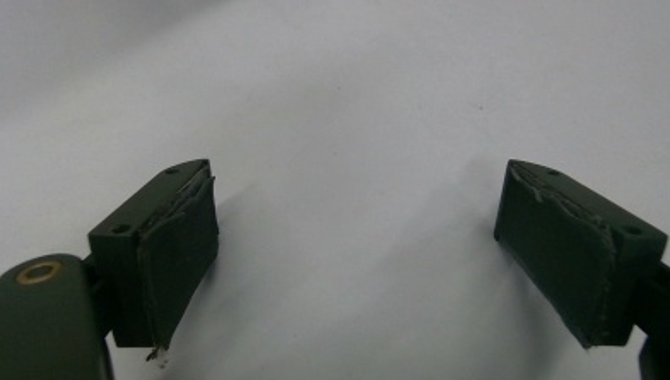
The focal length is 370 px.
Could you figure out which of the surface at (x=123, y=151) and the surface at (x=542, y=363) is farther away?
the surface at (x=123, y=151)
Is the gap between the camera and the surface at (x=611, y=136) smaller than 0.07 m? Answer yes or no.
no
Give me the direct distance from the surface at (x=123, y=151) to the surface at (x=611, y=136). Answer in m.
roughly 0.155 m
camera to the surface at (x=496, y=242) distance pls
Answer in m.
It's roughly 0.103 m from the lens.
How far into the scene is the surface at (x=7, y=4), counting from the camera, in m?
I'd say 0.142 m.
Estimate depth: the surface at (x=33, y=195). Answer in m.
0.107 m or so.
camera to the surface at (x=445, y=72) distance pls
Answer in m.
Roughly 0.129 m.
